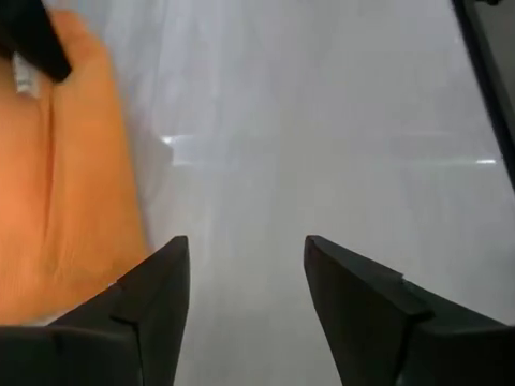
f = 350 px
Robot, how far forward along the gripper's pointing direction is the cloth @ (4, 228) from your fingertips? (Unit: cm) 5 cm
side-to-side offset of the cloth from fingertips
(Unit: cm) Left by 11 cm
